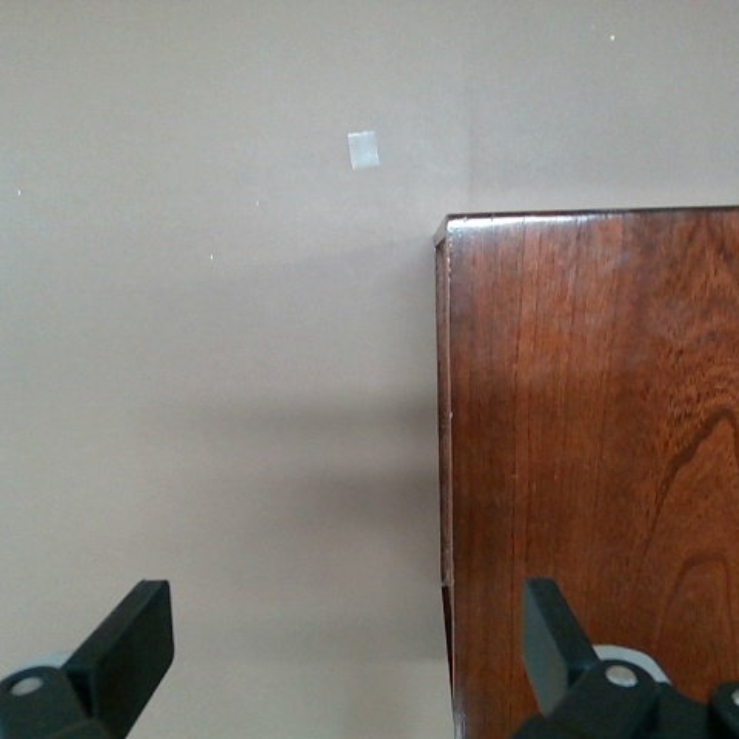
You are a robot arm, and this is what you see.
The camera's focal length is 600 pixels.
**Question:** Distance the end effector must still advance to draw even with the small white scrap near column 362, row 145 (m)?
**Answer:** Roughly 0.377 m ahead of the tips.

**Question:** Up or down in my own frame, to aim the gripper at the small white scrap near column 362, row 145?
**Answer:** Go up.

